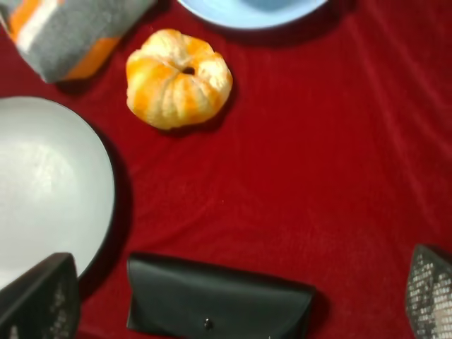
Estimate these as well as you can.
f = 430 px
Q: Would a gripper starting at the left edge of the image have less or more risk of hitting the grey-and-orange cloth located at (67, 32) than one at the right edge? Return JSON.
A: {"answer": "more"}
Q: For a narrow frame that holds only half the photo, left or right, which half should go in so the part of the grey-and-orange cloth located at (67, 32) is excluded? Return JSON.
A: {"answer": "right"}
